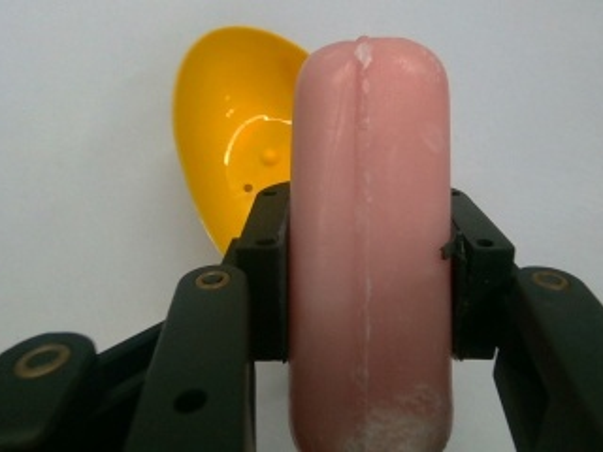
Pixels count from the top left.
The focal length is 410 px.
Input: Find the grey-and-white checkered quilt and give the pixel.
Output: Not visible.
Input: Compute the depth of the point at <108, 415> in camera coordinates. (in inches) Just the number.
Output: 2.5
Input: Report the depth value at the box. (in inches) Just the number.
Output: Not in frame.
Input: Range to the smooth pink plastic sausage, in inches? Just the number.
Output: 2.9
Input: what's the real distance the point at <588, 398> to the point at <130, 332>
(in inches) Just the number.
Output: 7.2
